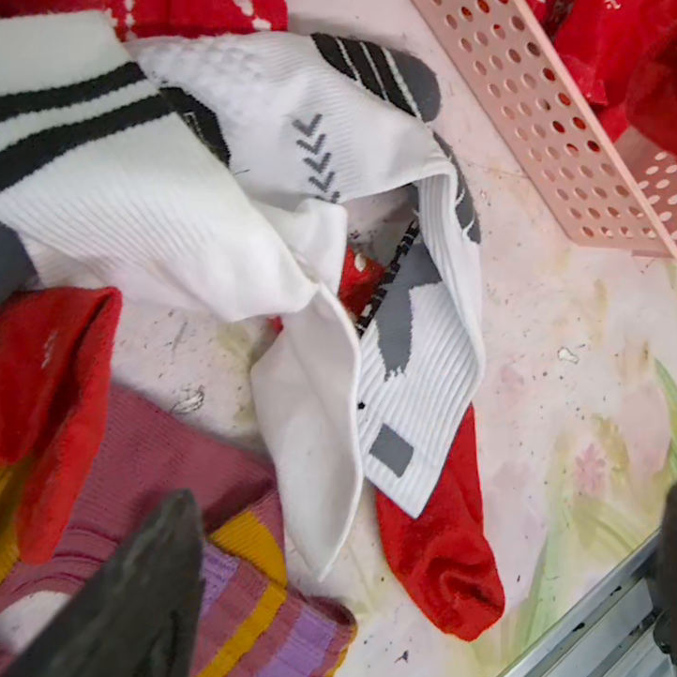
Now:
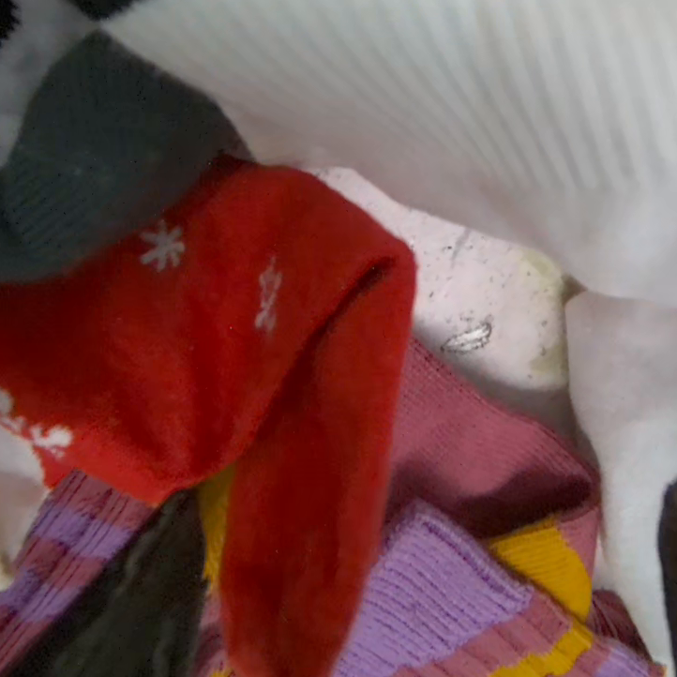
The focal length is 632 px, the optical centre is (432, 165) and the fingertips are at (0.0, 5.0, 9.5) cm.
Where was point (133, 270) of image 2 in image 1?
out of view
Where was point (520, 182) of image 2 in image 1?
[168, 256]
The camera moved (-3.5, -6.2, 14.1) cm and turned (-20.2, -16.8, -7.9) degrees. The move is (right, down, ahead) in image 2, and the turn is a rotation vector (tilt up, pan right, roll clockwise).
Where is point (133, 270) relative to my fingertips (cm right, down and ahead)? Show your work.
Match in image 1: out of view, so can't triangulate
Depth by eye ~ 12.4 cm
Right of the camera ~ -5.9 cm
Down from the camera ~ 1.9 cm
From the fingertips = (right, down, depth) - fingertips = (-5.9, 1.9, 12.4) - (0.0, 5.0, 9.5) = (-5.9, -3.1, 2.9) cm
Between the fingers? no
